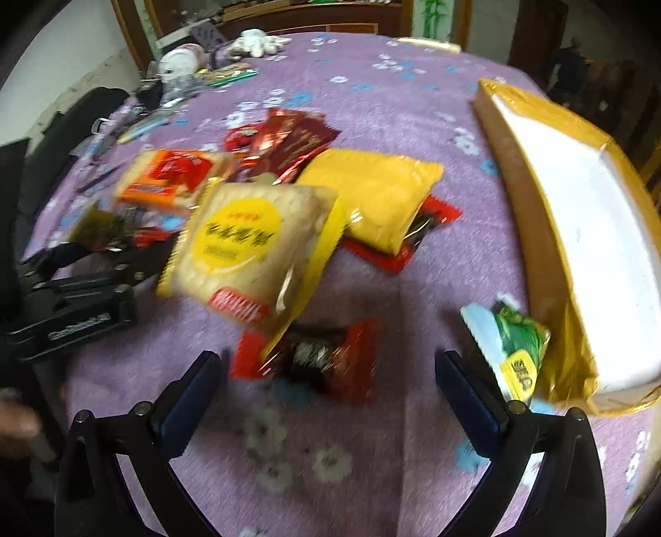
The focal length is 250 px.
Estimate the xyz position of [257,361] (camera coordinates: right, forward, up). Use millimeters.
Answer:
(-35, 115, -40)

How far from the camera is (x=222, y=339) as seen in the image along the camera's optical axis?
12.7cm

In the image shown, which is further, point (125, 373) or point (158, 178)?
point (158, 178)

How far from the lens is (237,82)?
10.82 inches

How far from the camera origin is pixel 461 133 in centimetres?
18.5

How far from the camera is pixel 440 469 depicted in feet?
0.293

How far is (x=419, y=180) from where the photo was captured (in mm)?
122

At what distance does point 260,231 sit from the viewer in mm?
113

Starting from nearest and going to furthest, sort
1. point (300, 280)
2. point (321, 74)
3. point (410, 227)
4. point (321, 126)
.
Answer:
point (300, 280) < point (410, 227) < point (321, 126) < point (321, 74)

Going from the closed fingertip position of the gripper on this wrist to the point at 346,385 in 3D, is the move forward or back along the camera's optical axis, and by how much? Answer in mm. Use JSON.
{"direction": "back", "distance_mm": 19}

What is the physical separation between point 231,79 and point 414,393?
17.51 inches

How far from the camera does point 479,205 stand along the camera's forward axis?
15.0 centimetres

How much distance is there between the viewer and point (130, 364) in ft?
0.397

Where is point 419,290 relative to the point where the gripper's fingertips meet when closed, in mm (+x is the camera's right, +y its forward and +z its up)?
(47, 1, 30)

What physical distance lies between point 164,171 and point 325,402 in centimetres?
20.1

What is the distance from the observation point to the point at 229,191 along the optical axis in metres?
0.134

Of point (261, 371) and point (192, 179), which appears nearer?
point (261, 371)

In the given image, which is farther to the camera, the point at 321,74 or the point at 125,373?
the point at 321,74

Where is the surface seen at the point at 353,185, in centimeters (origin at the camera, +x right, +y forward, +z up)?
(1.2, 12.6, 4.8)

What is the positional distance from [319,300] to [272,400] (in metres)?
0.058

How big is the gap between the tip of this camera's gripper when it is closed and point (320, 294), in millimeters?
29

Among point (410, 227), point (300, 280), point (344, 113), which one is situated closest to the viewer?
point (300, 280)

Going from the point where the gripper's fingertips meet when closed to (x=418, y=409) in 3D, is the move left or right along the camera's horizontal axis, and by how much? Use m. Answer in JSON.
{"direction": "right", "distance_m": 0.042}

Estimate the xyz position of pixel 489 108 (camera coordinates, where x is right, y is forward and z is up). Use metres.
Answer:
(0.150, 0.162, 0.158)

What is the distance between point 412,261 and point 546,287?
79 mm

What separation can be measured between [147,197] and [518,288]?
26.7cm

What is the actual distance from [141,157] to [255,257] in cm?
19.3
